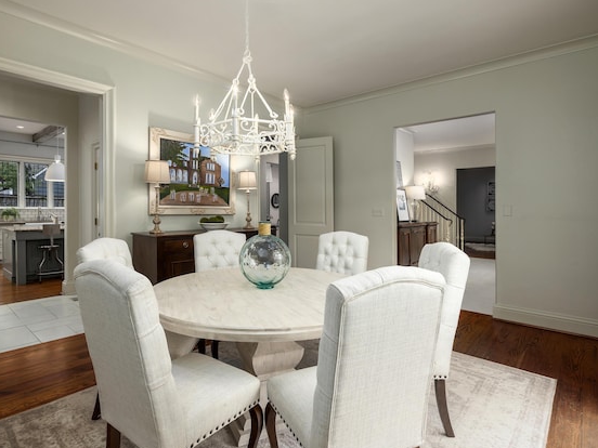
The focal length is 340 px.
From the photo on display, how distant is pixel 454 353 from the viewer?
112 inches

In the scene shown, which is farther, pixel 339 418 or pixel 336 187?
pixel 336 187

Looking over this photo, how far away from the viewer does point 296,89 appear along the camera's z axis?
4395 mm

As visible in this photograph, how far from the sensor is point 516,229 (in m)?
3.64

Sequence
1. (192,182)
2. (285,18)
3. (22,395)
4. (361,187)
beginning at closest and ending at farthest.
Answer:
(22,395) → (285,18) → (192,182) → (361,187)

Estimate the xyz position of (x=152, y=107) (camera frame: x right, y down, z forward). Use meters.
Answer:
(-1.51, -1.20, 3.49)

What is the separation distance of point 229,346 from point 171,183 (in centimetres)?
182

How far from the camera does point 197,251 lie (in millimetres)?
2795

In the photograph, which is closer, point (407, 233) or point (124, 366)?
point (124, 366)

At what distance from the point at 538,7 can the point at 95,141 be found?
481 centimetres

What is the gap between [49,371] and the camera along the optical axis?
2.42 m

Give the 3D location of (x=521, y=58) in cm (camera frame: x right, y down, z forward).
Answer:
(222, -165, 356)

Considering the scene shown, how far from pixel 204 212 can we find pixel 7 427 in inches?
101

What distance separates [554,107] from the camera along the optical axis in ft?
11.2

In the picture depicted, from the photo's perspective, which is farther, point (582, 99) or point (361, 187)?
point (361, 187)

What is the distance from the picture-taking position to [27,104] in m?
4.36

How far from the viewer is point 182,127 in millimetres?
3772

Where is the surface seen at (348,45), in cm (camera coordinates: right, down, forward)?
(46, -167, 326)

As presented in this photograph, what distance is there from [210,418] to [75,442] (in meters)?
0.99

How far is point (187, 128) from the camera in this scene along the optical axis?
3829mm

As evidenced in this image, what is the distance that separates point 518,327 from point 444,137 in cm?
533

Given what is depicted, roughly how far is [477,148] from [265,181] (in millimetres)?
5485

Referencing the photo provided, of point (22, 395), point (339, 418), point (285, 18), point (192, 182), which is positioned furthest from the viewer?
point (192, 182)
